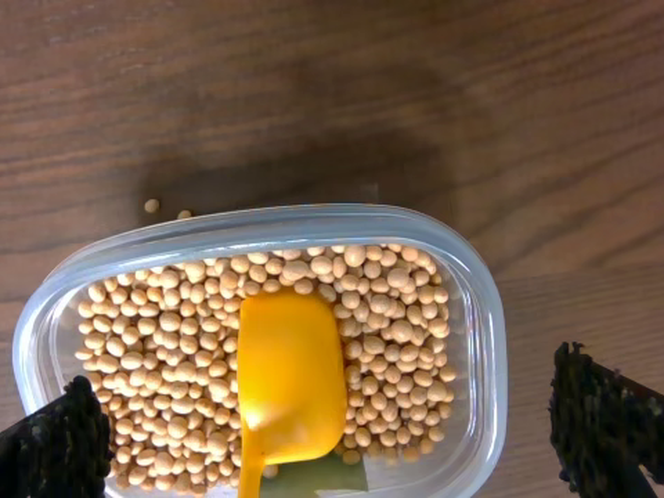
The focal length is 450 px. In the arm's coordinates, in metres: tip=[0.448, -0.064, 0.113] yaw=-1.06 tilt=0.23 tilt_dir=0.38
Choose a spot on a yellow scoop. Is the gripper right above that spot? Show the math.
Yellow scoop: at (292, 385)
Where the gripper would land: (306, 311)
Offset right in the picture ≈ -0.006 m
Offset up in the picture ≈ -0.023 m
Picture right, in the arm's axes = (cos(yaw), sin(yaw)) = (cos(-1.06), sin(-1.06)) = (0.489, -0.872)
Picture up, in the arm's axes = (-sin(yaw), cos(yaw)) = (0.872, 0.489)
Move = offset right · picture right + offset up · picture up = -0.006 · (0.489, -0.872) + (-0.023) · (0.872, 0.489) = (-0.023, -0.006) m
Goal = tip + move = (0.448, -0.064) + (-0.023, -0.006) = (0.425, -0.070) m
Distance to move = √((-0.023)² + (-0.006)²) = 0.024 m
Lined up (within 0.02 m)? 0.024 ≥ 0.02, so no
